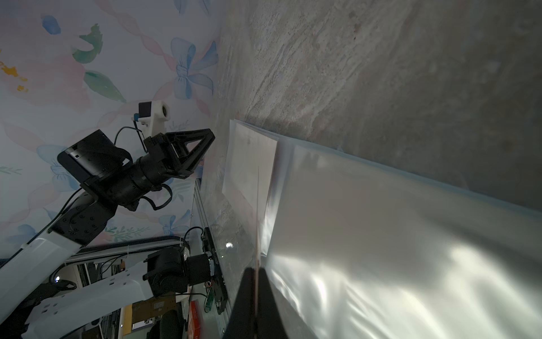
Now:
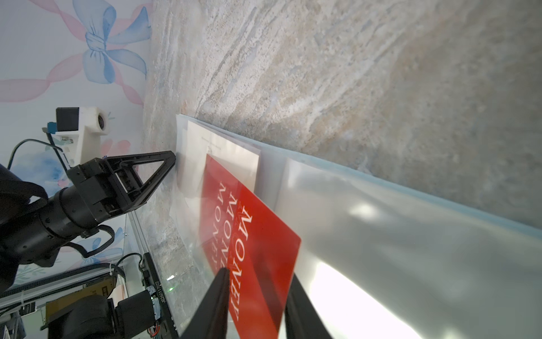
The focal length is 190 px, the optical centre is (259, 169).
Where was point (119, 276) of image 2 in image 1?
[186, 248]
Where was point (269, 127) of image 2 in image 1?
[289, 125]
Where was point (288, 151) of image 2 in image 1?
[297, 139]
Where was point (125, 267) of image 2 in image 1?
[190, 242]
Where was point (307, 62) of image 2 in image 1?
[311, 81]
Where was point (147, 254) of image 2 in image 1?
[207, 228]
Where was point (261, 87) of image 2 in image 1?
[285, 98]
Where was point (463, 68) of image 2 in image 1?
[388, 83]
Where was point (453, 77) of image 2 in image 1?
[383, 89]
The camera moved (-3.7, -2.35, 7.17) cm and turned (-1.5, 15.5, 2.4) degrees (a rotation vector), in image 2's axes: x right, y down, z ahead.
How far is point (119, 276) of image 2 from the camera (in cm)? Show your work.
Same point in image 1: (186, 248)
Lens distortion: small, but non-square pixels can throw off triangulation
Depth ≈ 63.8 cm
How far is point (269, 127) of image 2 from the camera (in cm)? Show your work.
Same point in image 1: (289, 125)
Lens distortion: small
Without the rotation = (289, 125) rotated by (1.5, -15.5, -2.4) degrees = (235, 120)
Disparity in x = 235 - 269 = -34 px
Pixels from centre = 235 - 259 = -24 px
Depth = (focal length × move right - pixels from centre × move ahead) / disparity = (190 × (-3.7) - (-24) × 7.17) / (-34) = (-703 - (-172.08)) / (-34) = -530.92 / (-34) = 15.6 cm
